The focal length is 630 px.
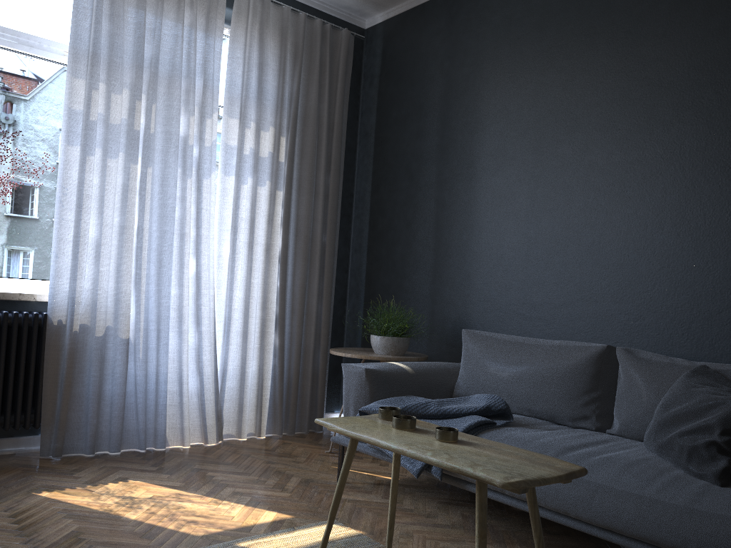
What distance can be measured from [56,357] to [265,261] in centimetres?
134

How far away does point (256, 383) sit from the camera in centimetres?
403

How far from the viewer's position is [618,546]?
2539 millimetres

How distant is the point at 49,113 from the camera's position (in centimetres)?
358

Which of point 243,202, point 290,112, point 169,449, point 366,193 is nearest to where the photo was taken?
point 169,449

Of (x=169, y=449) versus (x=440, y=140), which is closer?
(x=169, y=449)

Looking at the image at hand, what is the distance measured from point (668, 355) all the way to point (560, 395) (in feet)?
1.74

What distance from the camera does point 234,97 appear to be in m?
3.88

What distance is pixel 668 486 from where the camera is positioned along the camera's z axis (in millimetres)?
1996

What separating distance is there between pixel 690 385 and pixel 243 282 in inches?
102

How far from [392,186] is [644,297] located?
1959 millimetres

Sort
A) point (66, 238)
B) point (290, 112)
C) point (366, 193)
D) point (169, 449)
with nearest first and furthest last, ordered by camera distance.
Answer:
point (66, 238) → point (169, 449) → point (290, 112) → point (366, 193)

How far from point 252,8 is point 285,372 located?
231cm

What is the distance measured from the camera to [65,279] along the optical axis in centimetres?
329

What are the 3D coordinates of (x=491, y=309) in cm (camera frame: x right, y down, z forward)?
(73, 15, 365)

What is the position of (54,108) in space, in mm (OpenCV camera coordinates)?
(-1769, -1002, 3603)

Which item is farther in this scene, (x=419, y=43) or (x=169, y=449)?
(x=419, y=43)

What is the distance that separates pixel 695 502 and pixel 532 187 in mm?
1990

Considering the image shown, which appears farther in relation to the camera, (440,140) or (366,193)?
(366,193)

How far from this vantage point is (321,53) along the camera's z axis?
4.29m

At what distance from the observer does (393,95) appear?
4448 mm

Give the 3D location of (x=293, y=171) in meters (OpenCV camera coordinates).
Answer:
(-0.47, -0.73, 4.12)

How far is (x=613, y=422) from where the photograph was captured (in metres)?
2.75
